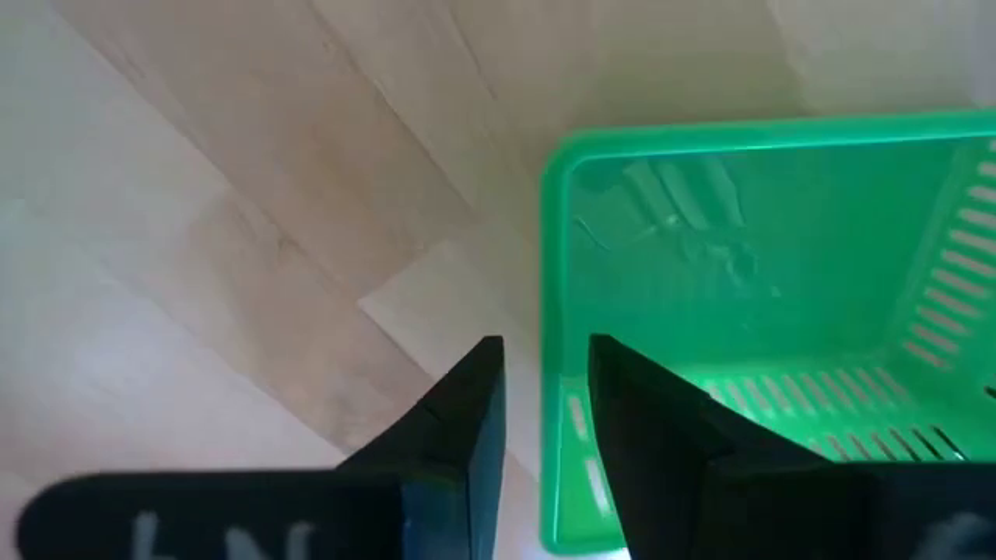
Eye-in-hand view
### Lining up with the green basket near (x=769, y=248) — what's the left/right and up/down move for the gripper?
I'd say 77 millimetres right and 9 millimetres up.

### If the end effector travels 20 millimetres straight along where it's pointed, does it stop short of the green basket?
yes

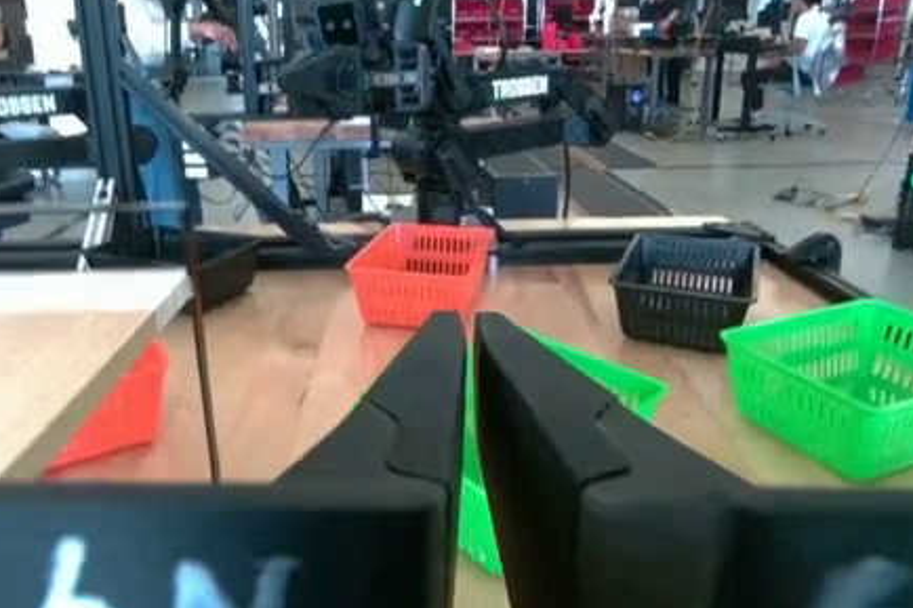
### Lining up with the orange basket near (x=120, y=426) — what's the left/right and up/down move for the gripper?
I'd say 198 millimetres left and 227 millimetres down.

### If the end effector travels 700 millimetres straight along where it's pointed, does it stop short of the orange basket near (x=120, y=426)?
no

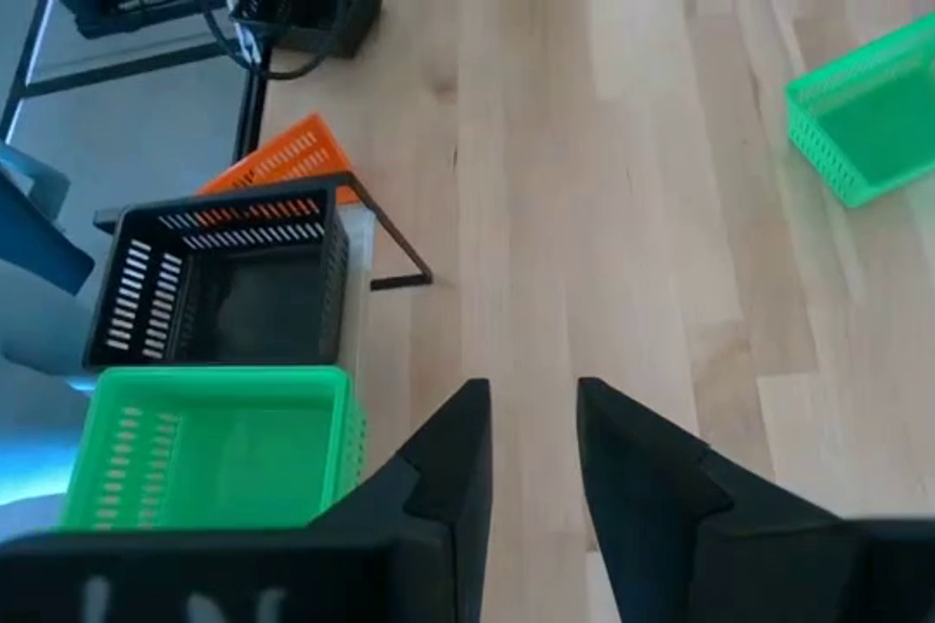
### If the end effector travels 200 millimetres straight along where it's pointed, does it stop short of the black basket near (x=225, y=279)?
yes

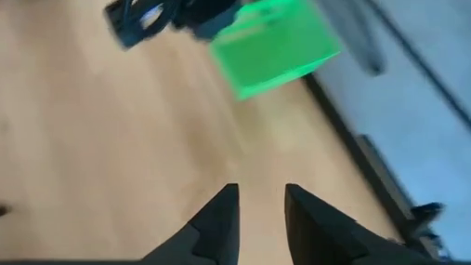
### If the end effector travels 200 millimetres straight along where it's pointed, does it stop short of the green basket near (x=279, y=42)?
yes

